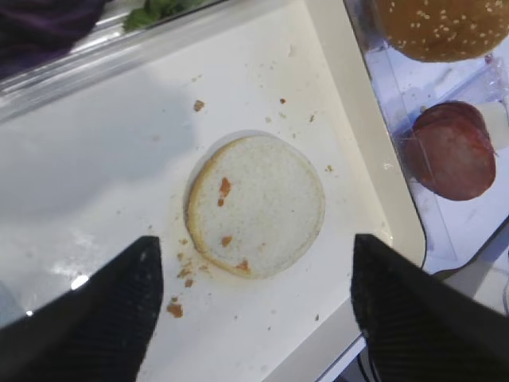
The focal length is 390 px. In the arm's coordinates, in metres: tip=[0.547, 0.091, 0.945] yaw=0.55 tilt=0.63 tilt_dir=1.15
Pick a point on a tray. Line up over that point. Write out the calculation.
Tray: at (99, 159)
Going straight down, the gripper lands at: (151, 217)
Gap right in the image: about -0.027 m
Gap up in the image: about 0.032 m
Image right, in the arm's axes = (cos(yaw), sin(yaw)) = (cos(0.55), sin(0.55)) = (0.853, 0.523)
Image up, in the arm's axes = (-sin(yaw), cos(yaw)) = (-0.523, 0.853)
Move = gap right * image right + gap up * image up = -0.027 * (0.853, 0.523) + 0.032 * (-0.523, 0.853) = (-0.040, 0.013) m
Target = tip + move = (0.547, 0.091) + (-0.040, 0.013) = (0.507, 0.104) m
Length of the move = sqrt((-0.040)^2 + 0.013^2) = 0.042 m
Lined up to begin with (within 0.02 m)? 0.042 >= 0.02, so no
